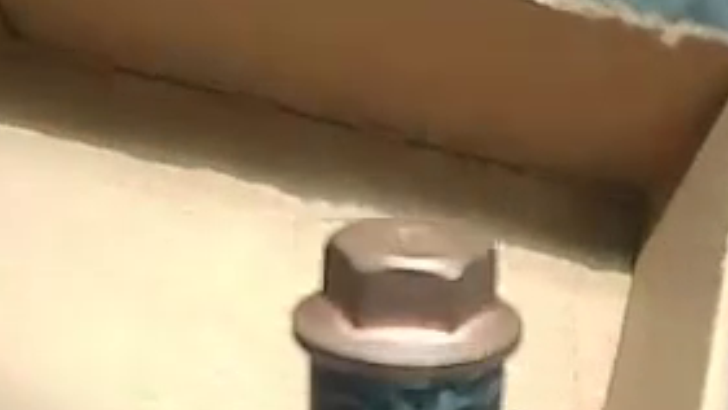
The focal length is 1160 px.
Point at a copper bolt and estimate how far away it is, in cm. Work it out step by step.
Location: (408, 299)
Endpoints: (316, 292), (502, 303)
Size in pixels = √((502 - 316)² + (303 - 292)²) = 186 px
True size ≈ 1.7 cm
Depth = focal length × true size / size in pixels = 1160 × 1.7 / 186 = 10.6 cm
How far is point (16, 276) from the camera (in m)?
0.214
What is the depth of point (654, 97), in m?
0.207
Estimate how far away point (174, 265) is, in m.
0.218
